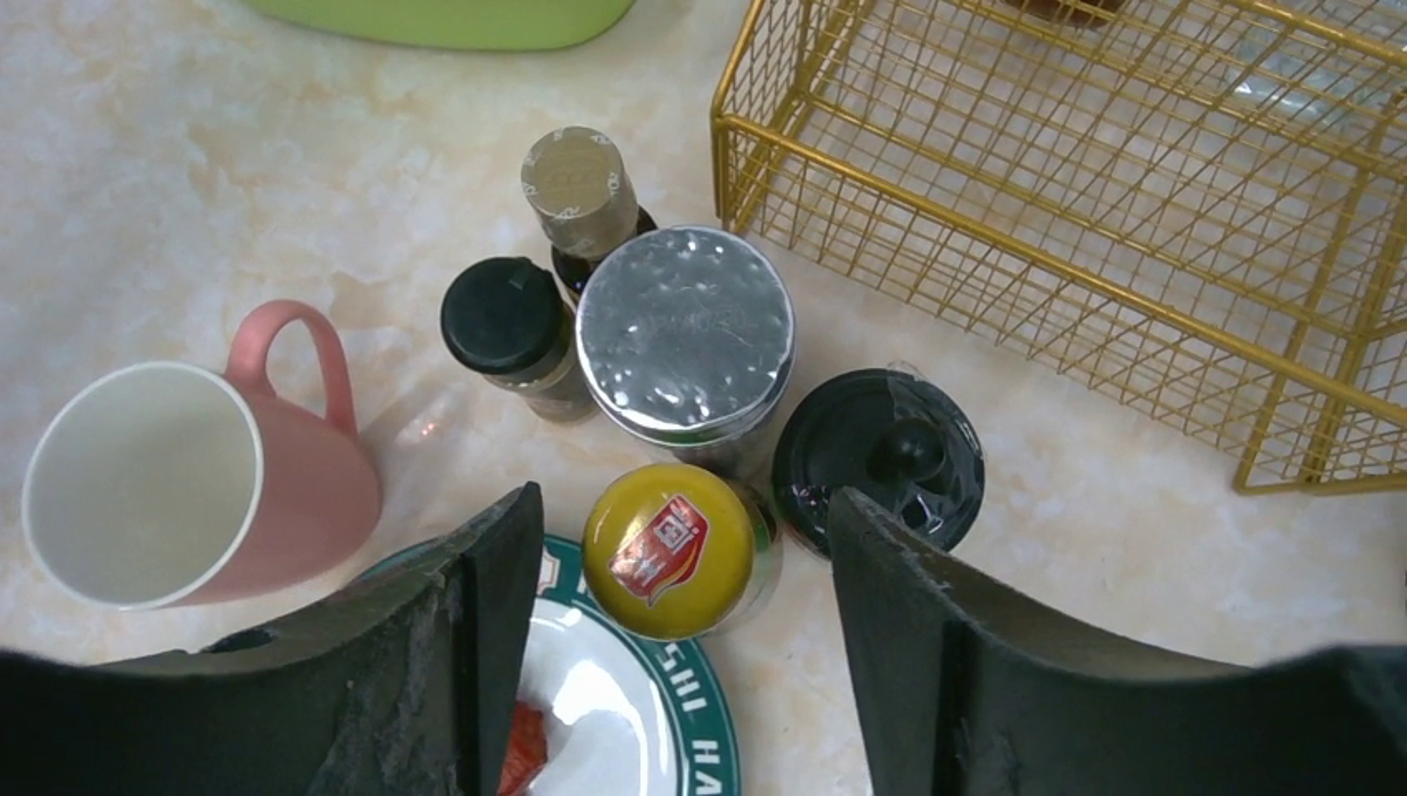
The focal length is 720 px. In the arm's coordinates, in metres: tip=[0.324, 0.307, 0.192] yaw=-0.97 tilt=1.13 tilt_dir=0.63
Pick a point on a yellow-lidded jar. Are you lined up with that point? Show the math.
Yellow-lidded jar: at (681, 551)
Spot straight below the gripper: (685, 501)
Error right in the picture ≈ 0.000 m
Error up in the picture ≈ -0.010 m
Picture right, in the arm's axes = (cos(yaw), sin(yaw)) = (cos(-0.97), sin(-0.97)) = (0.565, -0.825)
Picture up, in the arm's axes = (-sin(yaw), cos(yaw)) = (0.825, 0.565)
Move = error right × picture right + error up × picture up = 0.000 × (0.565, -0.825) + (-0.010) × (0.825, 0.565) = (-0.008, -0.006) m
Target = tip + move = (0.324, 0.307) + (-0.008, -0.006) = (0.316, 0.301) m
Length of the move = √((-0.008)² + (-0.006)²) = 0.010 m
Lined up (within 0.02 m)? 0.010 < 0.02, so yes
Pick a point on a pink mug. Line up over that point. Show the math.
Pink mug: at (203, 490)
Spot straight below the gripper: (685, 501)
Error right in the picture ≈ -0.209 m
Error up in the picture ≈ 0.022 m
Picture right, in the arm's axes = (cos(yaw), sin(yaw)) = (cos(-0.97), sin(-0.97)) = (0.565, -0.825)
Picture up, in the arm's axes = (-sin(yaw), cos(yaw)) = (0.825, 0.565)
Move = error right × picture right + error up × picture up = -0.209 × (0.565, -0.825) + 0.022 × (0.825, 0.565) = (-0.100, 0.185) m
Target = tip + move = (0.324, 0.307) + (-0.100, 0.185) = (0.224, 0.492) m
Length of the move = √((-0.100)² + 0.185²) = 0.210 m
Already lined up (within 0.02 m)? 0.210 ≥ 0.02, so no
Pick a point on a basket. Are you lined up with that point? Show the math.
Basket: at (1100, 174)
Spot straight below the gripper: (685, 501)
Error right in the picture ≈ 0.184 m
Error up in the picture ≈ 0.175 m
Picture right, in the arm's axes = (cos(yaw), sin(yaw)) = (cos(-0.97), sin(-0.97)) = (0.565, -0.825)
Picture up, in the arm's axes = (-sin(yaw), cos(yaw)) = (0.825, 0.565)
Move = error right × picture right + error up × picture up = 0.184 × (0.565, -0.825) + 0.175 × (0.825, 0.565) = (0.248, -0.053) m
Target = tip + move = (0.324, 0.307) + (0.248, -0.053) = (0.572, 0.254) m
Length of the move = √(0.248² + (-0.053)²) = 0.254 m
Lined up (within 0.02 m)? 0.254 ≥ 0.02, so no
